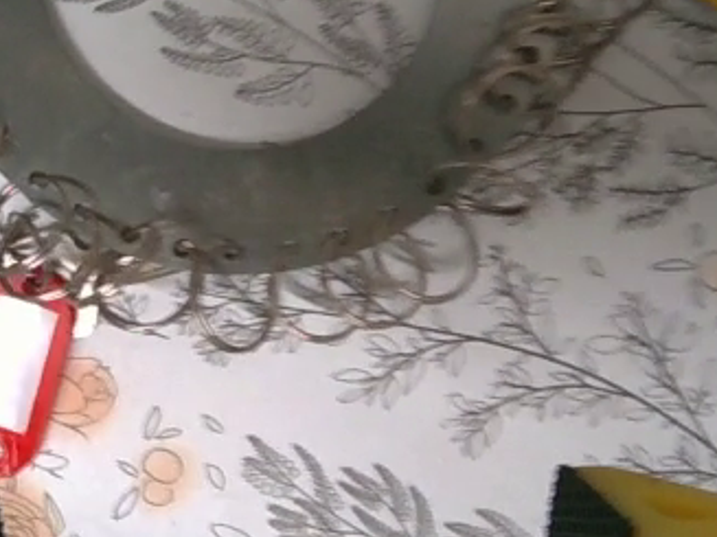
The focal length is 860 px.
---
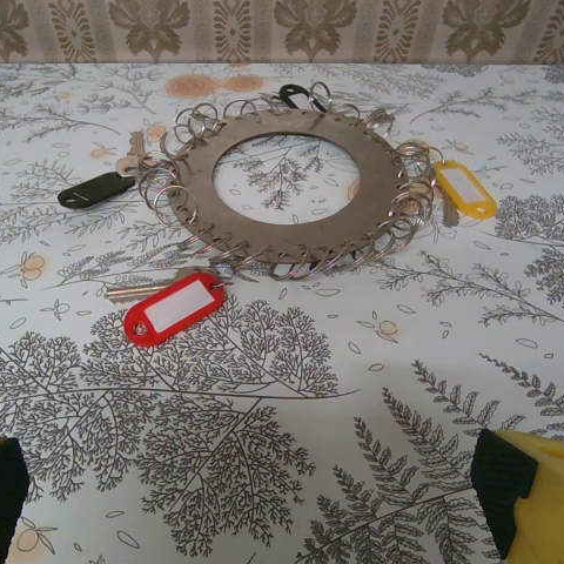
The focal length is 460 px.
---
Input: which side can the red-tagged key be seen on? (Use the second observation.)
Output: Left.
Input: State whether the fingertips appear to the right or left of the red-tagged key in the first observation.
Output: Right.
